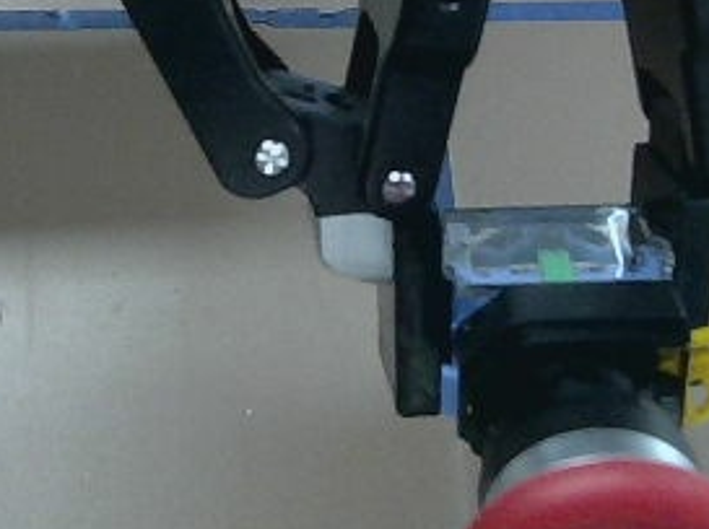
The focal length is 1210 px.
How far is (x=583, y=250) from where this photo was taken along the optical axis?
189mm

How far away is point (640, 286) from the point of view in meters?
0.179

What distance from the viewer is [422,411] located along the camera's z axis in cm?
19.4

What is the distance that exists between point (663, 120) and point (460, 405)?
2.11 inches

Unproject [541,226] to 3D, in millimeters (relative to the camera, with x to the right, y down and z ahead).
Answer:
(30, -6, 193)

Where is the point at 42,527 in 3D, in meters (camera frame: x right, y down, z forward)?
(-0.113, 0.096, 0.446)

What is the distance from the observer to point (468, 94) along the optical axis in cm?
52.4

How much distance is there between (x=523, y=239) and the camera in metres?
0.191

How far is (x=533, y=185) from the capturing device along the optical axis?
20.15 inches

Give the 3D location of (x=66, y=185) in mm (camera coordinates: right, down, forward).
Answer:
(-117, -32, 491)

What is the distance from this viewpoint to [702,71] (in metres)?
0.171

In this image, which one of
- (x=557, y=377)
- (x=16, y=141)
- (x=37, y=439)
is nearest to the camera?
(x=557, y=377)

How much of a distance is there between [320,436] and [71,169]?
0.490ft

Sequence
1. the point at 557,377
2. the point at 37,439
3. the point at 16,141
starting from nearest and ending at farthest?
1. the point at 557,377
2. the point at 37,439
3. the point at 16,141

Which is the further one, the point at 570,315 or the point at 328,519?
the point at 328,519

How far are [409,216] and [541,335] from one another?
2.6 cm

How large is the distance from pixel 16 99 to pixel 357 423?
19.5 centimetres

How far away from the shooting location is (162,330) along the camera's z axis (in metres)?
0.475

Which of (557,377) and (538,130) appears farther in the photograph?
(538,130)

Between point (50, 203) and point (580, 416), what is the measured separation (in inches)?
14.42

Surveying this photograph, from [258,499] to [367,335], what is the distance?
0.076 metres

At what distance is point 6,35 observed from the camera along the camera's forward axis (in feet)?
1.678

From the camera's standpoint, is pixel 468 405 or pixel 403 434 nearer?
pixel 468 405
